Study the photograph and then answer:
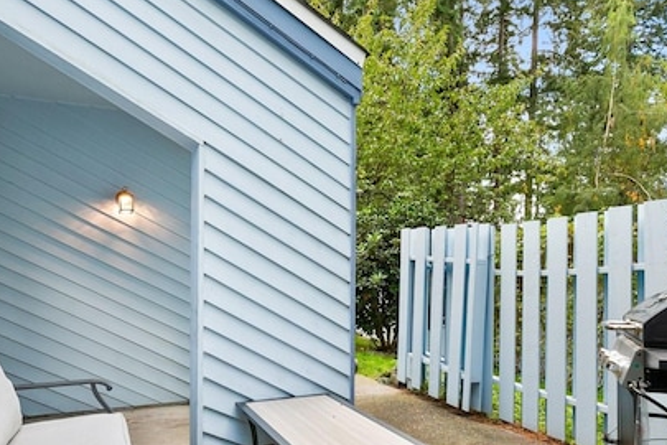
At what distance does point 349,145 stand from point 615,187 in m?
7.86

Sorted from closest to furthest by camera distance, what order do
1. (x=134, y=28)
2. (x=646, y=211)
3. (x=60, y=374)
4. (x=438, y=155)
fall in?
(x=134, y=28)
(x=646, y=211)
(x=60, y=374)
(x=438, y=155)

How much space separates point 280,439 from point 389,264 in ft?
15.9

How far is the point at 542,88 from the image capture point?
38.6 ft

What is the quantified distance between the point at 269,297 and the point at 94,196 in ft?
7.33

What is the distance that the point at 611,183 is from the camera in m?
9.50

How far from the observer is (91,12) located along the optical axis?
2440 millimetres

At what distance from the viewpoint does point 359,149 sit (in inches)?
330

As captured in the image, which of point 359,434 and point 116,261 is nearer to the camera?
point 359,434

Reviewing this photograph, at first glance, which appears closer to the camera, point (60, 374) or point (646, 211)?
point (646, 211)

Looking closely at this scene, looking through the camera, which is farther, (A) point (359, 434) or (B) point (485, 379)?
(B) point (485, 379)

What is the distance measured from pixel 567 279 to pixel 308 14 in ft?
8.36

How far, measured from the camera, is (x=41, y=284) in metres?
3.71

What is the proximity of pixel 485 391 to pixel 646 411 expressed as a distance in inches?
54.2

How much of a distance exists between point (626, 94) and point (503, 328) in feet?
25.1

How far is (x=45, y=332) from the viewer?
12.1 feet

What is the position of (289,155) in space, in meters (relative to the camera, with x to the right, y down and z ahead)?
(-0.29, -0.40, 2.90)

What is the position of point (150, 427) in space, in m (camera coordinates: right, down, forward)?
(-1.47, 1.65, 3.47)

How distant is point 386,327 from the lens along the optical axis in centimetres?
698

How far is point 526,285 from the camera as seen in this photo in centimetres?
385

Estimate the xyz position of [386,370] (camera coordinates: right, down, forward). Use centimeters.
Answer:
(64, 186, 581)

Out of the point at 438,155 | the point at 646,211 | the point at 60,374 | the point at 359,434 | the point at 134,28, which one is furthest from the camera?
the point at 438,155

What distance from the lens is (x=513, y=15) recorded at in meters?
12.0
